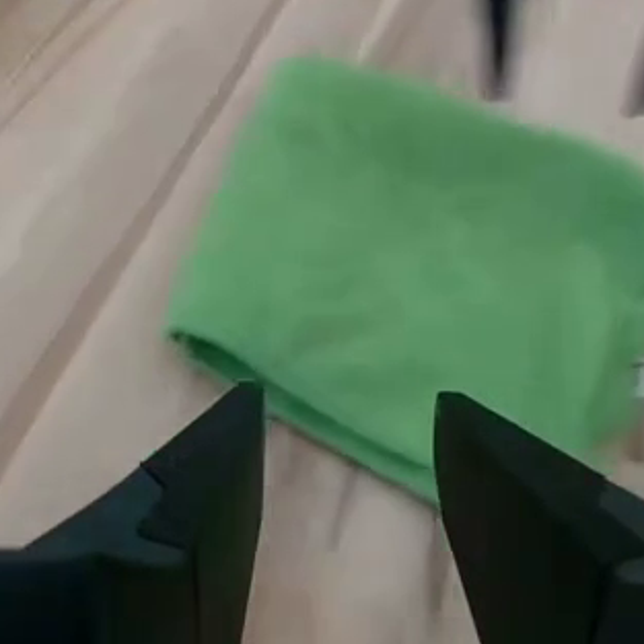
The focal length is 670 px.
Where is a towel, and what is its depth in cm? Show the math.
Pixel: (441, 252)
Edge pixels: (210, 207), (635, 370)
Apparent size = √((635 - 210)² + (370 - 207)²) = 455 px
True size ≈ 19.0 cm
Distance from the camera = focal length · true size / apparent size = 670 · 19.0 / 455 = 28.0 cm
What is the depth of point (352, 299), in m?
0.27
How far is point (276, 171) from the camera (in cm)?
28.3
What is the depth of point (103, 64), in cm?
30.8
